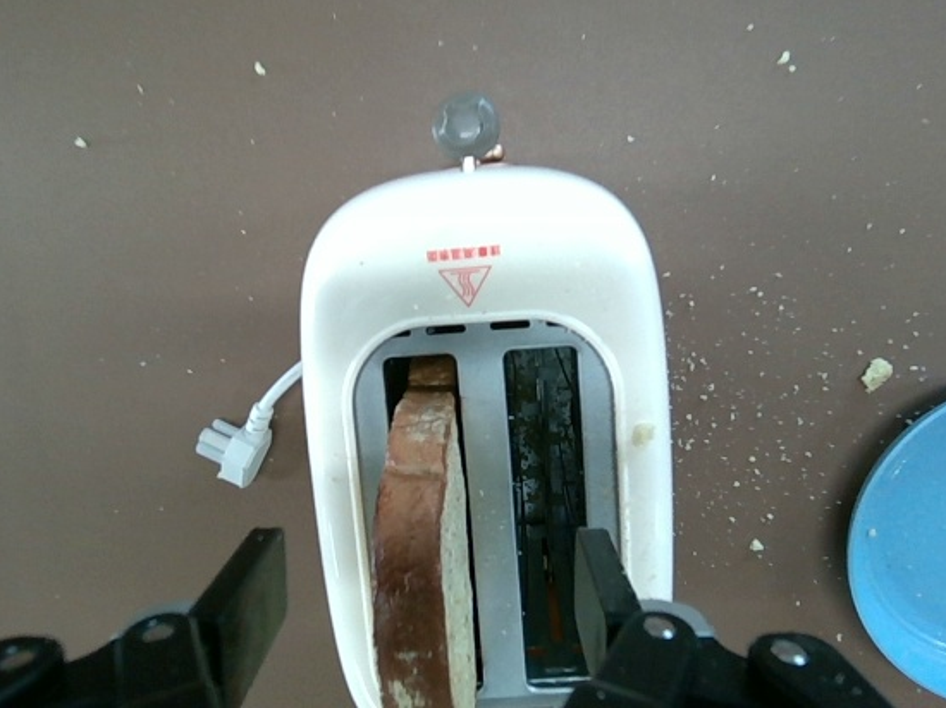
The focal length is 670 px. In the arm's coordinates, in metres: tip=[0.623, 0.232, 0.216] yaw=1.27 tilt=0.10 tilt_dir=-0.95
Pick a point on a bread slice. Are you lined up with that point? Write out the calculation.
Bread slice: pixel (422, 549)
Spot straight below the gripper: (432, 546)
Offset right in the image: about -0.003 m
Offset up in the image: about -0.001 m
Image right, in the arm's axes = (cos(yaw), sin(yaw)) = (cos(1.27), sin(1.27)) = (0.296, 0.955)
Image up, in the arm's axes = (-sin(yaw), cos(yaw)) = (-0.955, 0.296)
Move = offset right * image right + offset up * image up = -0.003 * (0.296, 0.955) + (-0.001) * (-0.955, 0.296) = (0.000, -0.003) m
Target = tip + move = (0.623, 0.232) + (0.000, -0.003) = (0.623, 0.229) m
Length of the move = sqrt(0.000^2 + (-0.003)^2) = 0.003 m
Lined up (within 0.02 m)? 0.003 < 0.02, so yes
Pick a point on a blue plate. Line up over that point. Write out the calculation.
Blue plate: pixel (934, 518)
Spot straight below the gripper: (432, 546)
Offset right in the image: about 0.264 m
Offset up in the image: about -0.105 m (measured parallel to the ground, though from here the point appears above the landing spot)
Image right, in the arm's axes = (cos(yaw), sin(yaw)) = (cos(1.27), sin(1.27)) = (0.296, 0.955)
Image up, in the arm's axes = (-sin(yaw), cos(yaw)) = (-0.955, 0.296)
Move = offset right * image right + offset up * image up = 0.264 * (0.296, 0.955) + (-0.105) * (-0.955, 0.296) = (0.178, 0.221) m
Target = tip + move = (0.623, 0.232) + (0.178, 0.221) = (0.801, 0.453) m
Length of the move = sqrt(0.178^2 + 0.221^2) = 0.284 m
Lined up before moving (within 0.02 m)? 0.284 >= 0.02, so no
